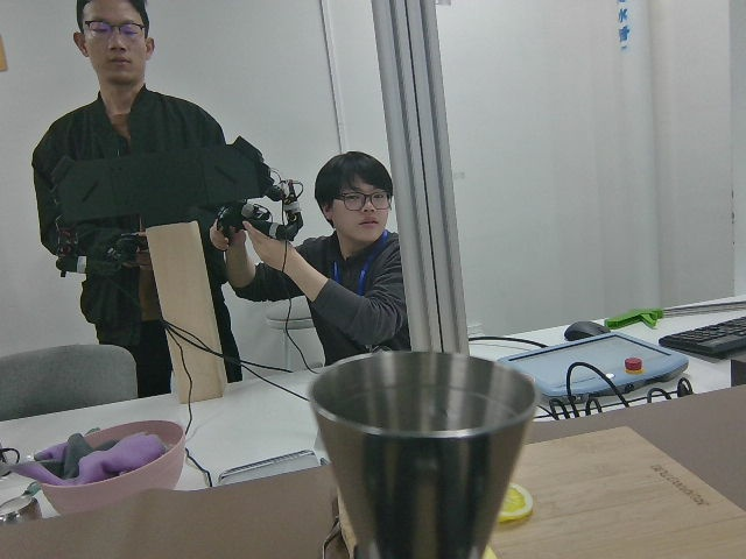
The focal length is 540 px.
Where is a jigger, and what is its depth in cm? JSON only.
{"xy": [455, 457], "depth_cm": 9.3}
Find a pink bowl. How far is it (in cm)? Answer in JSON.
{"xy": [159, 474], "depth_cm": 72.6}
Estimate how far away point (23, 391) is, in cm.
127.7
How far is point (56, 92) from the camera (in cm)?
219.2
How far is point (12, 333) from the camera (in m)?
2.277
